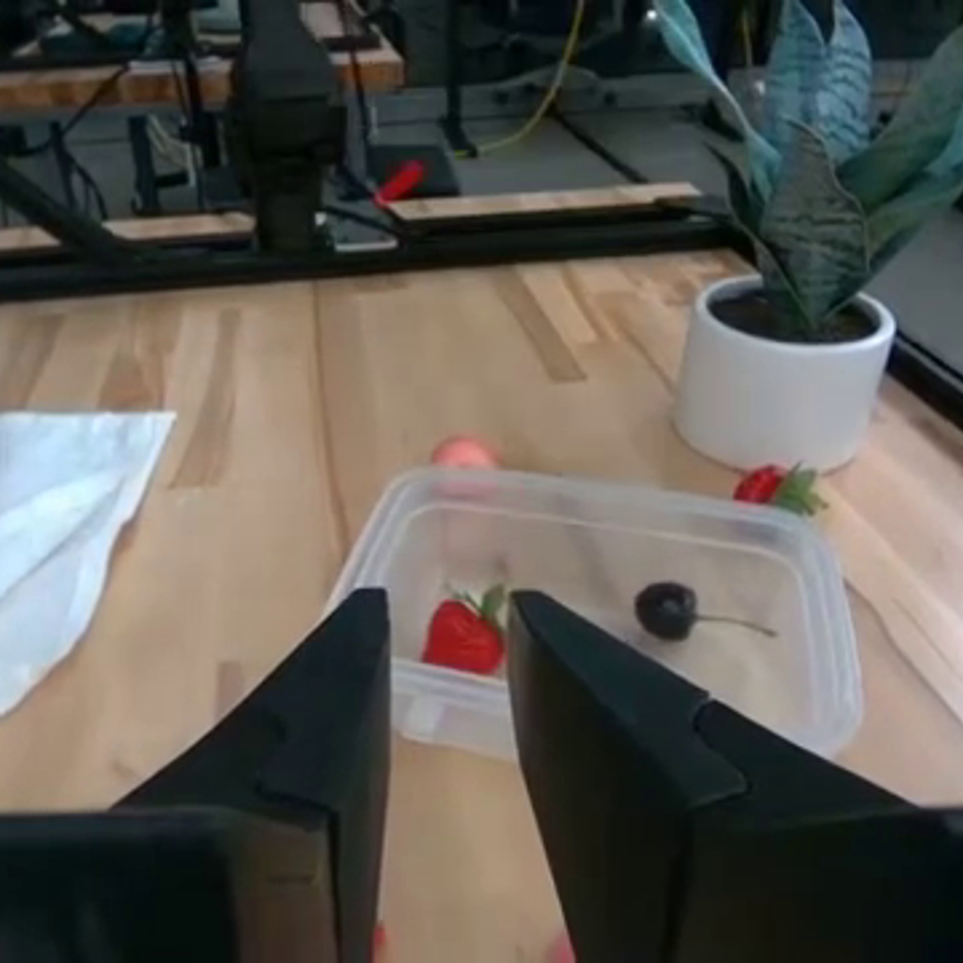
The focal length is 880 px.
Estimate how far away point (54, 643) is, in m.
0.365
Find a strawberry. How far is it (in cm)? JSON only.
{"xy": [464, 629], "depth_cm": 32.9}
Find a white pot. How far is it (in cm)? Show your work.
Position in the image: (774, 399)
Endpoints: (684, 361), (876, 395)
Size in the image = √((876 - 684)² + (395 - 361)²) = 195 px
Real size ≈ 9.5 cm
Distance = focal length × real size / size in the image = 880 × 9.5 / 195 = 42.9 cm
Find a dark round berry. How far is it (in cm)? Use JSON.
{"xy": [667, 603], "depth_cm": 34.8}
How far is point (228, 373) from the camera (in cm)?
57.2
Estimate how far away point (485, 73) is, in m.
4.643
